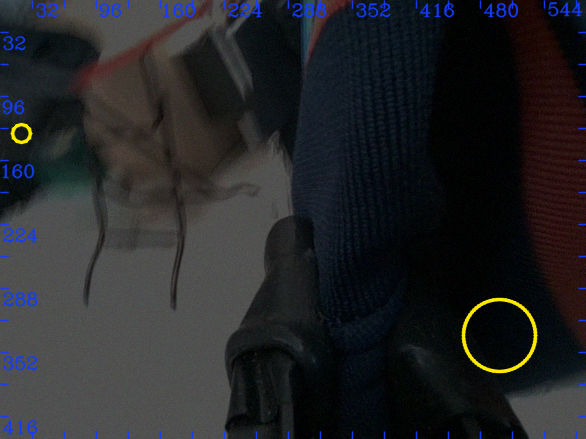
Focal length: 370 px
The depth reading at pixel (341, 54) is 5.6 cm.
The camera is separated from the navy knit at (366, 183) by 5.6 cm.
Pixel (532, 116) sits 6.2 cm from the camera.
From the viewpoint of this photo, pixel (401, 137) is 5.4 cm away.
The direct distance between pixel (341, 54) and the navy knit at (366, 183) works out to 2.0 cm.
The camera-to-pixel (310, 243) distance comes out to 7.0 cm.
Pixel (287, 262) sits 6.5 cm from the camera.
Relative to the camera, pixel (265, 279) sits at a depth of 6.6 cm.
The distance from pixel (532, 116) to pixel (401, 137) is 2.7 cm.
